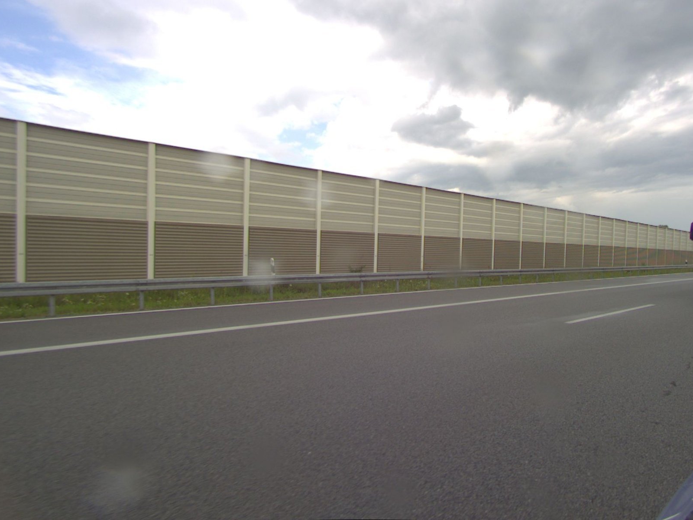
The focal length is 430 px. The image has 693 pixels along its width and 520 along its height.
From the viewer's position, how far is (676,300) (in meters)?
13.8

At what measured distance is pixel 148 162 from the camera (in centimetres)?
1725

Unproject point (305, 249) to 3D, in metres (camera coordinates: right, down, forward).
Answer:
(-2.07, -0.50, 21.75)

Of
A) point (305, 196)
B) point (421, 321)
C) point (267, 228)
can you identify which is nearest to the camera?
point (421, 321)

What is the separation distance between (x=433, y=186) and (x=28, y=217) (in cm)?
2103

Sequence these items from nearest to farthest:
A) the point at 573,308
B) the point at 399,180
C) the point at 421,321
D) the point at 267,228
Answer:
the point at 421,321, the point at 573,308, the point at 267,228, the point at 399,180

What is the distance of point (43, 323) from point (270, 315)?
464cm

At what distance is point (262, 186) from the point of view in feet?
66.9

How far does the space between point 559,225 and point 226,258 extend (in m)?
31.5

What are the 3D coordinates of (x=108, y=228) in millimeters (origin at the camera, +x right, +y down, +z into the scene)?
(-8883, -1156, 16450)

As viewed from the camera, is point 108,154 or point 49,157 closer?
point 49,157

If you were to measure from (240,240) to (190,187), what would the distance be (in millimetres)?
3002

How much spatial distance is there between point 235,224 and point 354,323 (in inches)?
468

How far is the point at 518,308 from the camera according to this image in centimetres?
1172

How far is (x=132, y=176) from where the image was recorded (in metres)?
17.0

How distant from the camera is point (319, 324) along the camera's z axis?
9.09 meters

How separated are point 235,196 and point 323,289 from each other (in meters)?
5.66

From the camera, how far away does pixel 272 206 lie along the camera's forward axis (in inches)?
817

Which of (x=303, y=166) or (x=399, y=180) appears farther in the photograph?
(x=399, y=180)

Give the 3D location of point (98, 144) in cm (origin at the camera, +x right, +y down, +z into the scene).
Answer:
(-918, -413, 1631)

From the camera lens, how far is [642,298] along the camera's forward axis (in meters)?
14.5

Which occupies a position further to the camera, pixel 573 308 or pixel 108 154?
pixel 108 154

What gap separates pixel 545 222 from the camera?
3687cm
